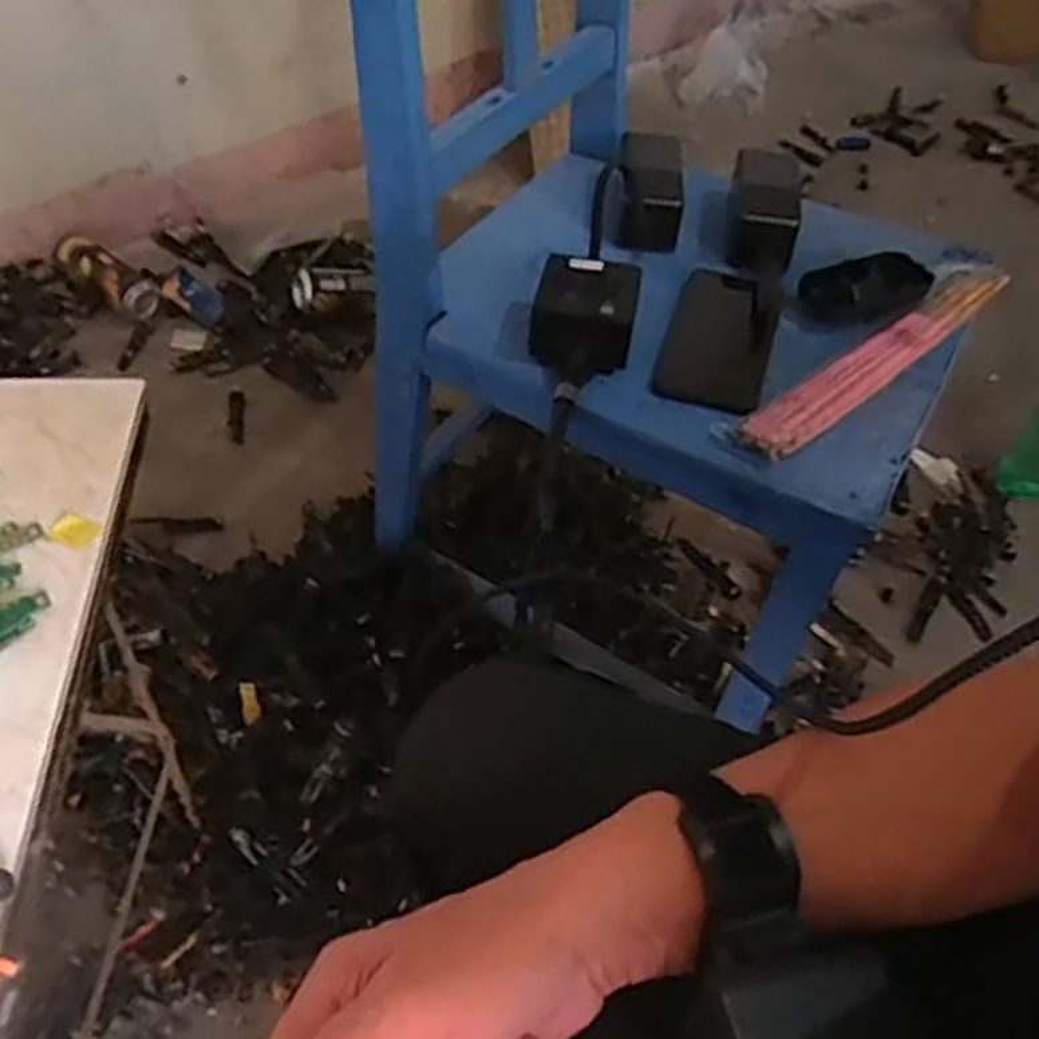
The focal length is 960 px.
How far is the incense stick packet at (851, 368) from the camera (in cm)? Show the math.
Opposite edges: (751, 448), (1002, 270)
Actual size ≈ 22.6 cm
Size in the image = √((1002 - 751)² + (448 - 270)²) = 308 px
Depth = focal length × actual size / size in the image = 960 × 22.6 / 308 = 70.4 cm
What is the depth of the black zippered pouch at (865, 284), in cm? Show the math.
Opposite edges: (797, 306), (932, 273)
Actual size ≈ 10.9 cm
Size in the image = √((932 - 797)² + (306 - 273)²) = 139 px
Depth = focal length × actual size / size in the image = 960 × 10.9 / 139 = 75.3 cm
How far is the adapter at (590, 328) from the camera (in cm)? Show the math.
Opposite edges: (600, 260), (578, 387)
Actual size ≈ 9.6 cm
Size in the image = √((600 - 578)² + (387 - 260)²) = 129 px
Depth = focal length × actual size / size in the image = 960 × 9.6 / 129 = 71.4 cm
